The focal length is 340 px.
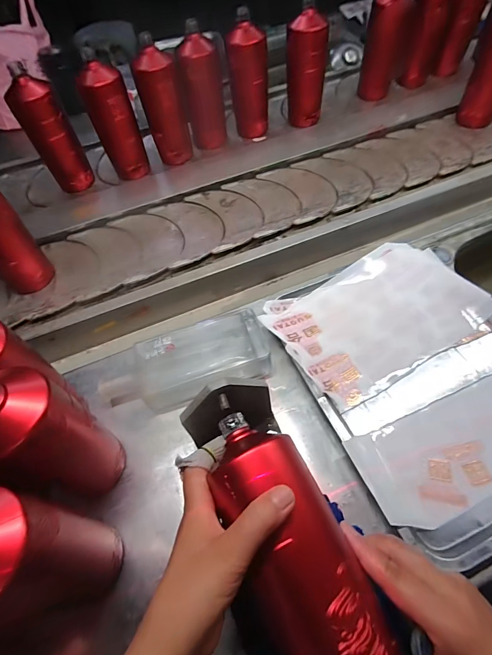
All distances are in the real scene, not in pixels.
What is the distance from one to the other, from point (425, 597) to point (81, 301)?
0.546 m

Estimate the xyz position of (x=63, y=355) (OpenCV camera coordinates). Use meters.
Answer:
(-0.288, 0.045, 0.534)

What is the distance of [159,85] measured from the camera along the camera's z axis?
63.6cm

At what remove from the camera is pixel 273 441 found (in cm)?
29.1

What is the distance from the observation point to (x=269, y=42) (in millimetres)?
1087

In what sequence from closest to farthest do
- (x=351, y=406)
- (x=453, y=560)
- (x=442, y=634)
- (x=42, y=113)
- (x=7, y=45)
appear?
(x=442, y=634) → (x=453, y=560) → (x=351, y=406) → (x=42, y=113) → (x=7, y=45)

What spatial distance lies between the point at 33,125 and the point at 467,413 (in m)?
0.844

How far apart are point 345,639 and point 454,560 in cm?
16.2

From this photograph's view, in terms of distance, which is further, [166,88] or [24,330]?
[166,88]

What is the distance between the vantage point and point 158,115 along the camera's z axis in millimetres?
673

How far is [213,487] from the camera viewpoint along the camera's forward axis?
0.897ft

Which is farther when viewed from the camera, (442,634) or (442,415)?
(442,415)

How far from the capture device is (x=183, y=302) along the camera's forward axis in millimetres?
586

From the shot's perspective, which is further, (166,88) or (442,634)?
(166,88)

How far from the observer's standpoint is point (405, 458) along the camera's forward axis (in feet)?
1.268

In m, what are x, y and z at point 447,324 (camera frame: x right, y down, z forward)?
(0.289, -0.004, 0.487)

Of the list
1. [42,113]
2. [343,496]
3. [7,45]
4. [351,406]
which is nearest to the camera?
[343,496]

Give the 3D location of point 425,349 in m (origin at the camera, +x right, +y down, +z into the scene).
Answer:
(0.251, 0.031, 0.473)

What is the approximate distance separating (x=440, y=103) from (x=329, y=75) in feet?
1.058

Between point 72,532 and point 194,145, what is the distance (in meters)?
0.765

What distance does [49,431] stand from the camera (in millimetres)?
282

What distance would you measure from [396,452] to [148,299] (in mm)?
421

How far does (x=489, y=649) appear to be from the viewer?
0.694 feet
